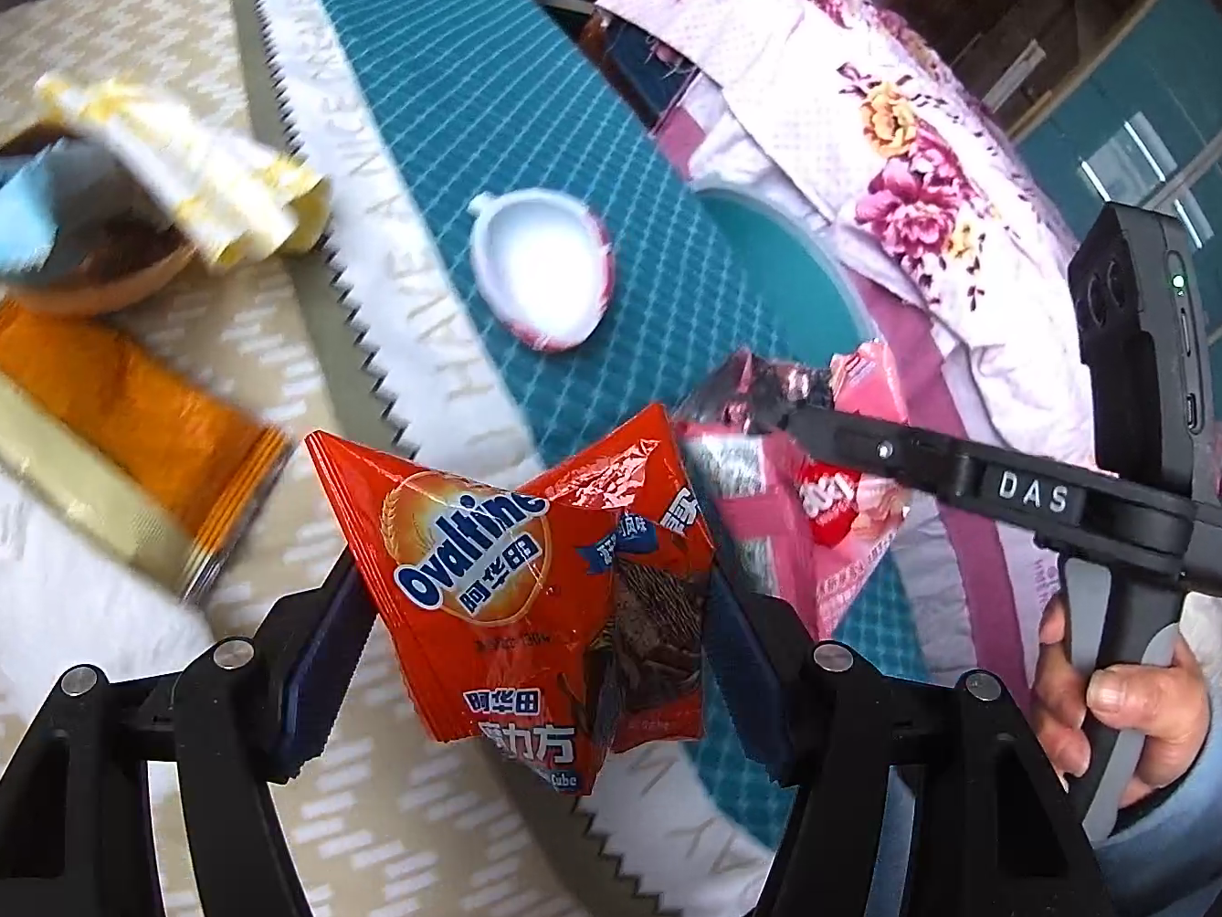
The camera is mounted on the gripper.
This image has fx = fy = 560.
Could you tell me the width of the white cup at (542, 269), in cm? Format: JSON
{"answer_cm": 5.5}
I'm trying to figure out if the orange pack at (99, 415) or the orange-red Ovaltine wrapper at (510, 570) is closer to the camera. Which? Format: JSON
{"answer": "orange-red Ovaltine wrapper"}
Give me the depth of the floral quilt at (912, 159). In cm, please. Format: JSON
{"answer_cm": 43.3}
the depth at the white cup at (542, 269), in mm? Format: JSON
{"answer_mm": 218}
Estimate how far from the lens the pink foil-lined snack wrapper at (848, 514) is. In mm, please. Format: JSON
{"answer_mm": 158}
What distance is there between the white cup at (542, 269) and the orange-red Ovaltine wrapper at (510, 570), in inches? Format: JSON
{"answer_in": 5.9}
